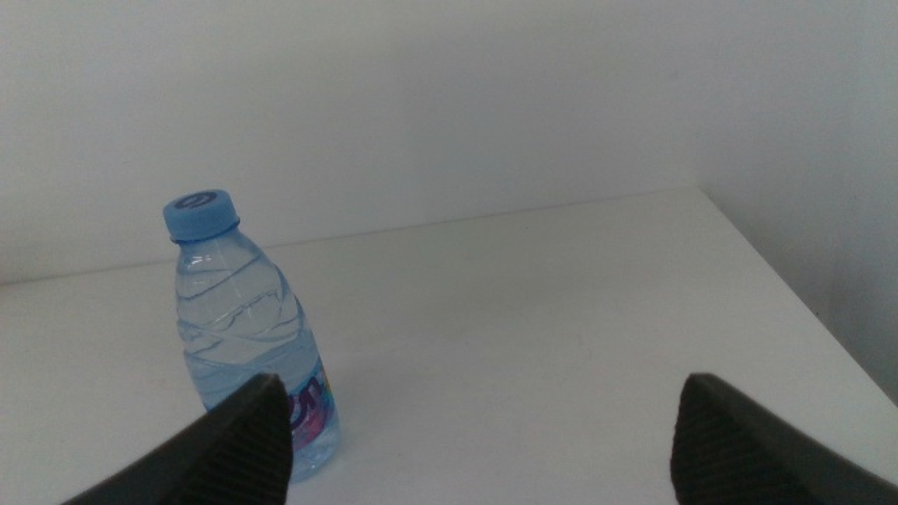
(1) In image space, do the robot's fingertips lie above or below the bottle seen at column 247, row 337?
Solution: Below
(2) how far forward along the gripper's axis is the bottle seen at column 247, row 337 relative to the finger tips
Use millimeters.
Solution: 180 millimeters
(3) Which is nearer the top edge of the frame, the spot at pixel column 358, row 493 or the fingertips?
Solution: The fingertips
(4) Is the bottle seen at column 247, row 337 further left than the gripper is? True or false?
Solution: True
